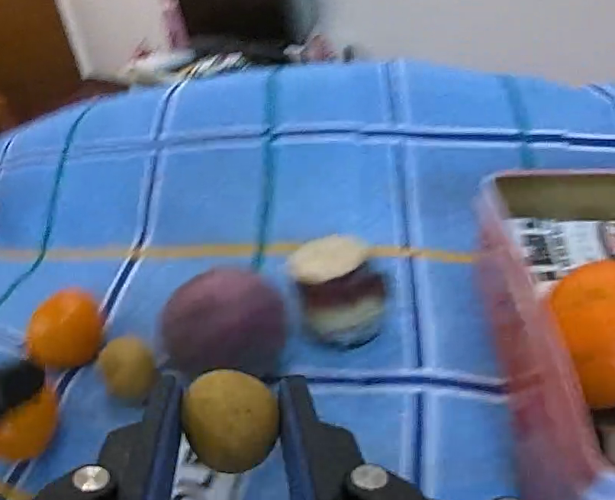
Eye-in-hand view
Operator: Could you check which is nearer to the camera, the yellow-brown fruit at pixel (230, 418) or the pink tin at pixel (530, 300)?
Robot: The yellow-brown fruit
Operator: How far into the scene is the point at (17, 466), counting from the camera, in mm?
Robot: 152 mm
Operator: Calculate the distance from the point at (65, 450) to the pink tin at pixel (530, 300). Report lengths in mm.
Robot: 185 mm
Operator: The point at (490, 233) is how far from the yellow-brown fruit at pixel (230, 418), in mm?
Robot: 140 mm
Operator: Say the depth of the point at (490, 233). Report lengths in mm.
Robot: 193 mm
